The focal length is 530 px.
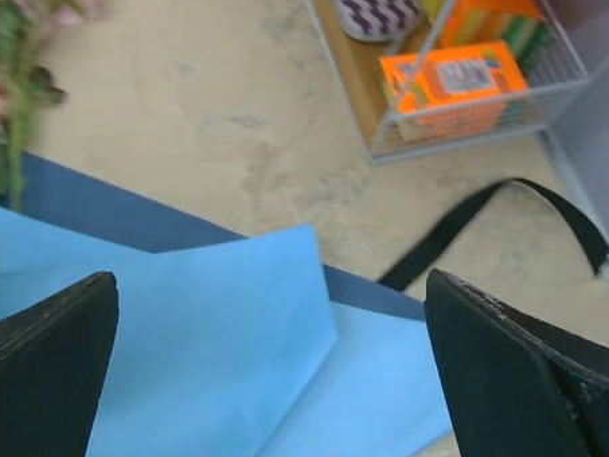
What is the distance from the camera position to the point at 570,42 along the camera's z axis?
535 mm

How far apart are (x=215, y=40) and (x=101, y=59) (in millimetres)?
125

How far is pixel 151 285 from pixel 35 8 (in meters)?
0.304

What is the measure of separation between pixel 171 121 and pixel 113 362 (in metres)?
0.242

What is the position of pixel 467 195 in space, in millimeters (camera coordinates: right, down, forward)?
(158, -32, 524)

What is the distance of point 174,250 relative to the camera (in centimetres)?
48.4

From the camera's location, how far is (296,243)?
0.493m

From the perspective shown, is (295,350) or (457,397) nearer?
(457,397)

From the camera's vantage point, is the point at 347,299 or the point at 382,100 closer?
the point at 347,299

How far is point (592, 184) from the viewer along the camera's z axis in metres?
0.561

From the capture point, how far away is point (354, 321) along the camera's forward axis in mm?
474

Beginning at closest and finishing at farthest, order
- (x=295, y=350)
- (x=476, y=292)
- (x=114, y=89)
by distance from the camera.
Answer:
(x=476, y=292) → (x=295, y=350) → (x=114, y=89)

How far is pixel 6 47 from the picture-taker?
0.511 meters

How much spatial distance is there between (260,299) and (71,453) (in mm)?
361

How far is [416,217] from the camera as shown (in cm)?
51.5

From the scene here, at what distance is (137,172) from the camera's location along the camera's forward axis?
508 mm

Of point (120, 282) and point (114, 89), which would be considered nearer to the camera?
point (120, 282)

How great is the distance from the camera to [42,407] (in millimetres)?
99

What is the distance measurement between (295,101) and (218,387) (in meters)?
0.294

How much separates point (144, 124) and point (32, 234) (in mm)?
152

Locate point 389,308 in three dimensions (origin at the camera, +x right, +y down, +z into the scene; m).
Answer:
(0.075, 0.071, 0.481)

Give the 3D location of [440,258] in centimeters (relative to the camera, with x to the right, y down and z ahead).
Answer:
(12.6, 2.8, 50.2)

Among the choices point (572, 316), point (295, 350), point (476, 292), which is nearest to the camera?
point (476, 292)
